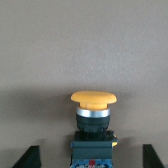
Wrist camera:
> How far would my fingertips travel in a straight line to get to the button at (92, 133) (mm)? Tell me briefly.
The button at (92, 133) lies roughly 21 millimetres from the fingertips.
